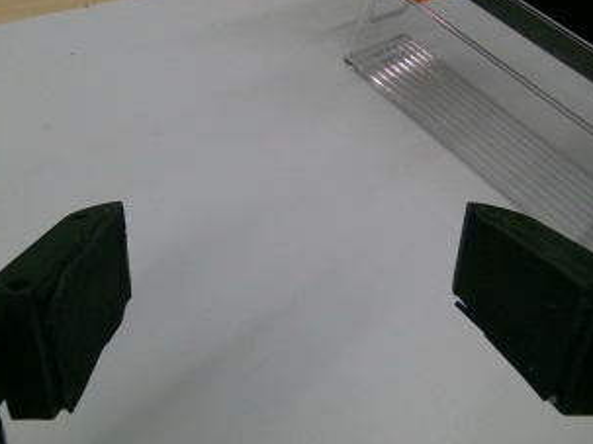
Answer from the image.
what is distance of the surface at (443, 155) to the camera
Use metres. 0.331 metres
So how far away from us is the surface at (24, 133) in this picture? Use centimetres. 24.3 centimetres
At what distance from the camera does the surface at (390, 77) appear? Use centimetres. 36.9 centimetres
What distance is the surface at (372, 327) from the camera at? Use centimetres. 23.2 centimetres
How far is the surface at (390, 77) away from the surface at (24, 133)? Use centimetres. 28.2 centimetres
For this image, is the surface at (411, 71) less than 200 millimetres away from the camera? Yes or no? no
